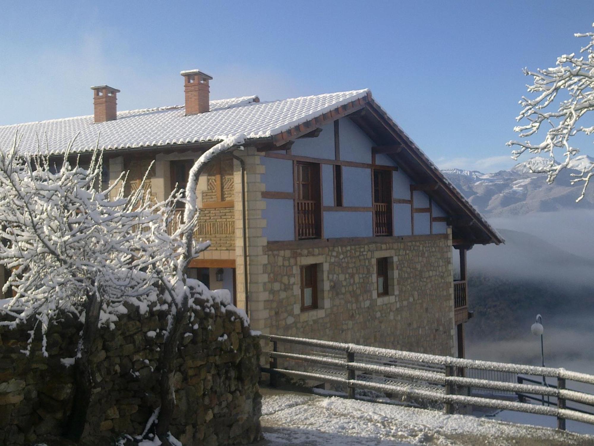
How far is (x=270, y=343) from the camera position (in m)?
12.2

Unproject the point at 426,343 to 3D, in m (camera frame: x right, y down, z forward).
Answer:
(3.49, 3.23, 17.41)

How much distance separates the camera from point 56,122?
19.3 metres

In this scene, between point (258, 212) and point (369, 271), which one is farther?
point (369, 271)

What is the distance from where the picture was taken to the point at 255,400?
7.62m

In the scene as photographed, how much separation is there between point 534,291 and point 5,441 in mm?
44614

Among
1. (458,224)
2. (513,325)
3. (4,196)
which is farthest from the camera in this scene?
(513,325)

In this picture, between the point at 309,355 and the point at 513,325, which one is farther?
the point at 513,325

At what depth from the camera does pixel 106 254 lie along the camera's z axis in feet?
18.7

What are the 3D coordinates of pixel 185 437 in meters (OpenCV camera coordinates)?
(-1.13, 2.19, 6.60)

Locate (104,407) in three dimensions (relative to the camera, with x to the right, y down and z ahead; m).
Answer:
(-1.76, 1.68, 5.91)

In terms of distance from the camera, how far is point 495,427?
25.7 feet

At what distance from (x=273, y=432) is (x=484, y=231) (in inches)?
517

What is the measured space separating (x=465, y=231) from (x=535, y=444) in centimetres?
1312

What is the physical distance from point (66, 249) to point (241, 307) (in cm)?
666

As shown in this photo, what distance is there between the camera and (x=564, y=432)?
7516 mm

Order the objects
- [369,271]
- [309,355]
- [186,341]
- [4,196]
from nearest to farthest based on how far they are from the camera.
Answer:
[4,196] → [186,341] → [309,355] → [369,271]

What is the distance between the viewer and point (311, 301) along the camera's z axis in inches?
534

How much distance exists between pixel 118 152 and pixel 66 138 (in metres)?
3.52

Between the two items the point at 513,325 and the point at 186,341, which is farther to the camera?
the point at 513,325

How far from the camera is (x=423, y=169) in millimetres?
16297

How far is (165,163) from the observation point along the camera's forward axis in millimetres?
12977

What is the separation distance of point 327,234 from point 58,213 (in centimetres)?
874
